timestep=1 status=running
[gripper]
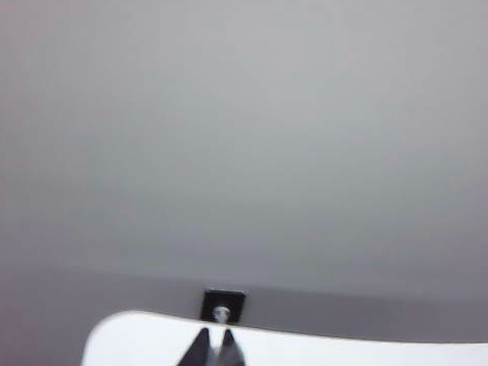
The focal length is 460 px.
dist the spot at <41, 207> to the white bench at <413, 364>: 66.8 centimeters
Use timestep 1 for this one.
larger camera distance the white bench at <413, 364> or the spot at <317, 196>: the spot at <317, 196>
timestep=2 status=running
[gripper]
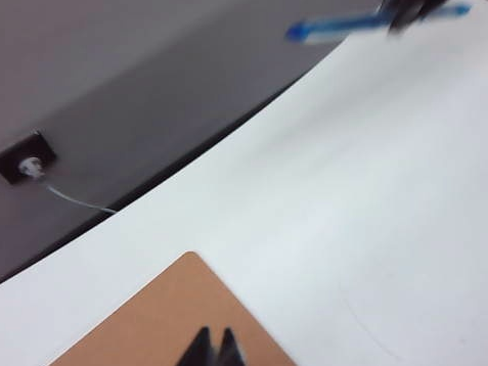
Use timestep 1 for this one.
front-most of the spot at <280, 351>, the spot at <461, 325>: the spot at <280, 351>
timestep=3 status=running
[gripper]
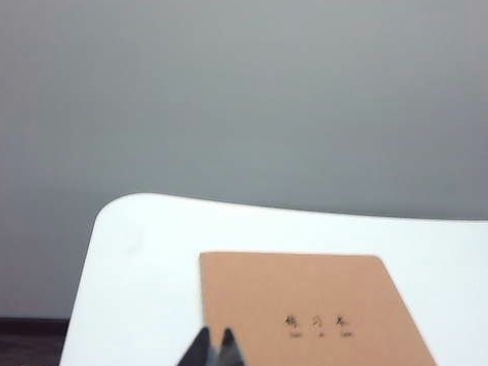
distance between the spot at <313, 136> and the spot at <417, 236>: 39.4 centimeters
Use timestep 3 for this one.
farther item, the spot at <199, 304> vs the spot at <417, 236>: the spot at <417, 236>
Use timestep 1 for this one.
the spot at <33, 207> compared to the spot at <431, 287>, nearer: the spot at <33, 207>
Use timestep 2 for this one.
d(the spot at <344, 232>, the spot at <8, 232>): 74.4 centimeters
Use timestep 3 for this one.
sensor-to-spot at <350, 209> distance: 97.5 centimeters
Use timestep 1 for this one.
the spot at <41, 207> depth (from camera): 86.3 centimeters
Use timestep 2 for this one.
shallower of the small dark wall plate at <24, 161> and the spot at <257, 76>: the small dark wall plate at <24, 161>
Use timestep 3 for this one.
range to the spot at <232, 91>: 80.2 centimeters
